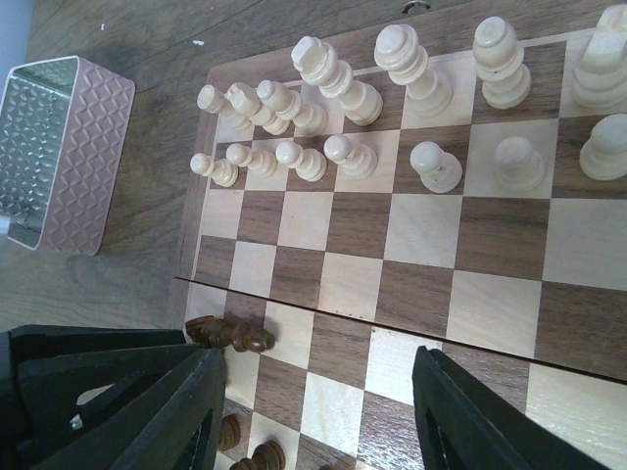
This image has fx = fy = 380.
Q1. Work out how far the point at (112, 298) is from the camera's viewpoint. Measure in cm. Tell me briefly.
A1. The point at (112, 298) has a depth from the camera of 33.4 cm.

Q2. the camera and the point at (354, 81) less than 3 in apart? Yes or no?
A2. no

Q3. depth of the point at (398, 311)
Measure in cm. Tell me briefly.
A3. Measured from the camera, the point at (398, 311) is 16.2 cm away.

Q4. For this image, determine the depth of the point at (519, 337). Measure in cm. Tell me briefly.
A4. The estimated depth of the point at (519, 337) from the camera is 13.6 cm.

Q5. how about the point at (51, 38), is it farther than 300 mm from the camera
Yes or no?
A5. yes

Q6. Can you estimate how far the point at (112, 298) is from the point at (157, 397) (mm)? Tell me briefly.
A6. The Euclidean distance from the point at (157, 397) to the point at (112, 298) measures 305 mm.

